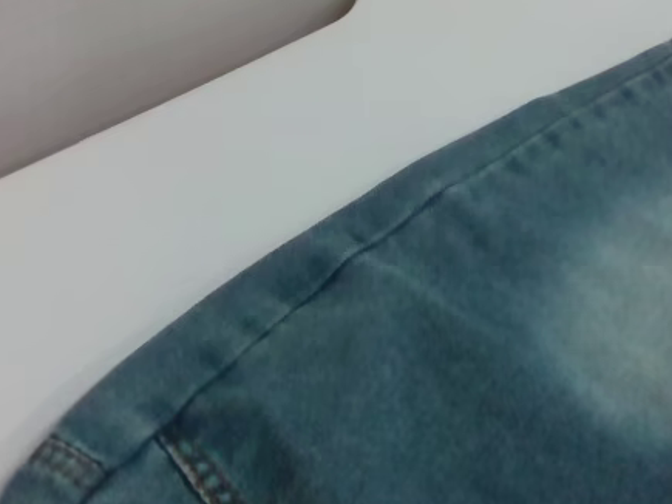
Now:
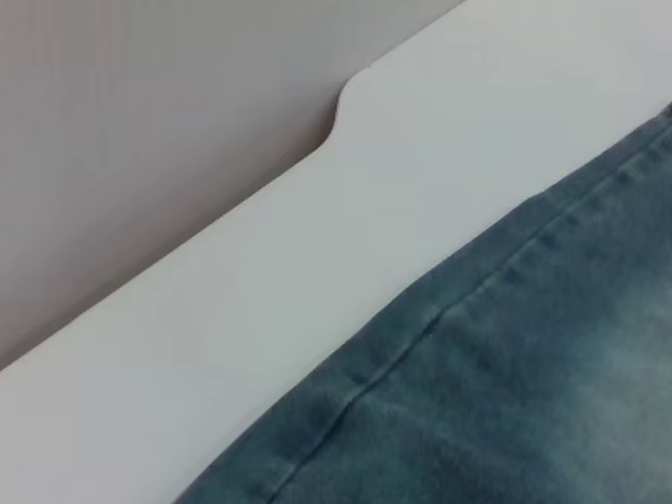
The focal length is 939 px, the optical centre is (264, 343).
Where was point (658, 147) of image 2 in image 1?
[664, 70]
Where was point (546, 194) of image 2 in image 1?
[554, 96]
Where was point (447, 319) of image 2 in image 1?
[448, 195]
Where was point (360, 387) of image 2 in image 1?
[359, 245]
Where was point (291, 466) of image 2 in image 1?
[286, 307]
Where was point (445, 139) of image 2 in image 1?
[462, 34]
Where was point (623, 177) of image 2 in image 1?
[628, 92]
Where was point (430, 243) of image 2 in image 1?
[438, 126]
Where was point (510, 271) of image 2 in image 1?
[513, 161]
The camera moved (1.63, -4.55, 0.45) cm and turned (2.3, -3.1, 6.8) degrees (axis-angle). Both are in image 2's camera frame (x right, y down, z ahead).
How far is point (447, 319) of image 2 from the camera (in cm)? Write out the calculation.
In image 1: (448, 195)
Lens distortion: small
With the camera's turn undone = (448, 195) rotated by (-2.3, 3.1, -6.8) degrees = (483, 208)
Shift in y = 208 - 319 = -111 px
Pixels from centre = 208 - 343 = -135 px
Depth = (focal length · move down - pixels from centre · move ahead) / shift = (939 · (-4.55) - (-135) · 0.45) / (-111) = (-4272.45 - (-60.75)) / (-111) = -4211.7 / (-111) = 37.9 cm
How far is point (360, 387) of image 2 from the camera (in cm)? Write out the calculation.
In image 1: (359, 245)
Lens distortion: small
With the camera's turn undone = (359, 245) rotated by (-2.3, 3.1, -6.8) degrees = (400, 269)
Shift in y = 269 - 387 = -118 px
Pixels from centre = 269 - 343 = -74 px
Depth = (focal length · move down - pixels from centre · move ahead) / shift = (939 · (-4.55) - (-74) · 0.45) / (-118) = (-4272.45 - (-33.3)) / (-118) = -4239.15 / (-118) = 35.9 cm
